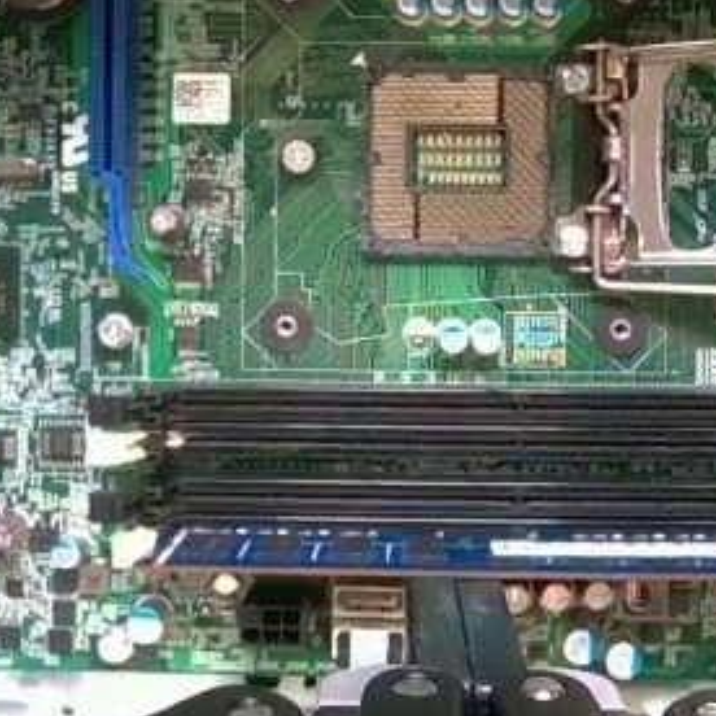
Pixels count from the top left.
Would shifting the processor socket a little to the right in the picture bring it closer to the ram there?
No

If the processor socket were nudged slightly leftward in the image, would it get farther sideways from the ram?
No

